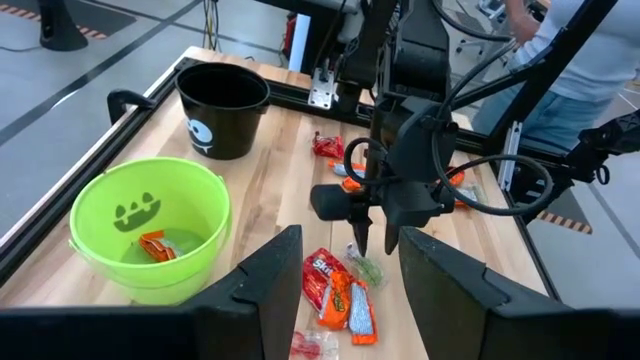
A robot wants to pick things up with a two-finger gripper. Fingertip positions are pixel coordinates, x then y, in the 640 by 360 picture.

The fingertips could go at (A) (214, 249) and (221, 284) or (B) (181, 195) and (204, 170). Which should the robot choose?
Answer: B

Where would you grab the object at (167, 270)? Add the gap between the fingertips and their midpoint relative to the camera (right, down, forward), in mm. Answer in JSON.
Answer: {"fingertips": [[133, 253], [142, 309]], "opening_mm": 61, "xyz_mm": [-174, 91, 302]}

